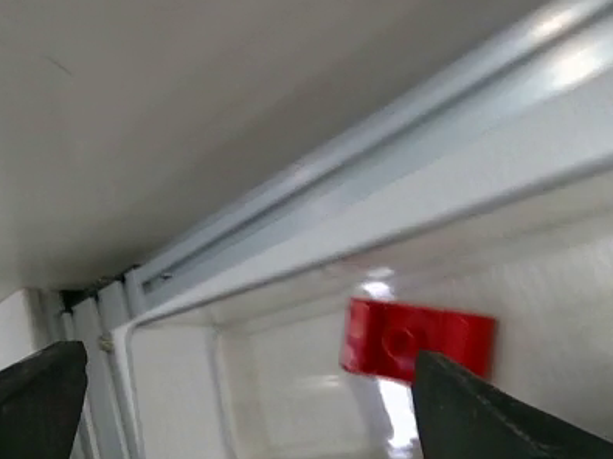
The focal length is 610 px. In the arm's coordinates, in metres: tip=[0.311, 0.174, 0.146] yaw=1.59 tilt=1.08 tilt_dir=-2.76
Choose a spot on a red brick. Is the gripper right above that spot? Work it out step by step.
Red brick: at (418, 338)
Going straight down, the gripper lands at: (432, 355)
Gap right in the image ≈ 0.003 m
Gap up in the image ≈ 0.007 m
Image right, in the arm's axes = (cos(yaw), sin(yaw)) = (cos(1.59), sin(1.59)) = (-0.019, 1.000)
Image up, in the arm's axes = (-sin(yaw), cos(yaw)) = (-1.000, -0.019)
Move = gap right × image right + gap up × image up = 0.003 × (-0.019, 1.000) + 0.007 × (-1.000, -0.019) = (-0.007, 0.003) m
Target = tip + move = (0.311, 0.174) + (-0.007, 0.003) = (0.304, 0.177) m
Distance to move = √((-0.007)² + 0.003²) = 0.008 m
Lined up (within 0.02 m)? 0.008 < 0.02, so yes
